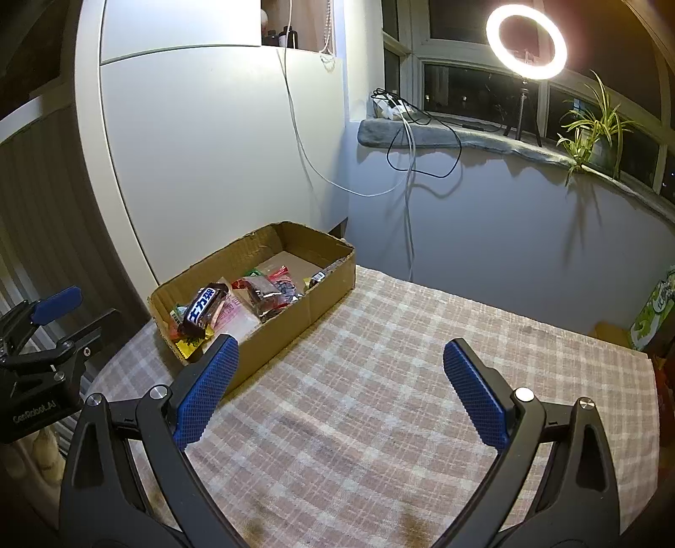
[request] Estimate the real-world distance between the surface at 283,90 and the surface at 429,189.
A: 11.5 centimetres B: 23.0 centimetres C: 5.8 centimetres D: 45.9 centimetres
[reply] D
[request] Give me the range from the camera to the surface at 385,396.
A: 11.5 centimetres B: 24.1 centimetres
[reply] B
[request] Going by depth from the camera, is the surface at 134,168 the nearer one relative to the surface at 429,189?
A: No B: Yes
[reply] B
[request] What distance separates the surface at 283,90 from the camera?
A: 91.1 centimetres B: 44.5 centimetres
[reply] B
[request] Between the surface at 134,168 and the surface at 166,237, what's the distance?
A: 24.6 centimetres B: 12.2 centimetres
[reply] B
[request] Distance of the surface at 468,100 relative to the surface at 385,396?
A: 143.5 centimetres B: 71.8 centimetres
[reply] A
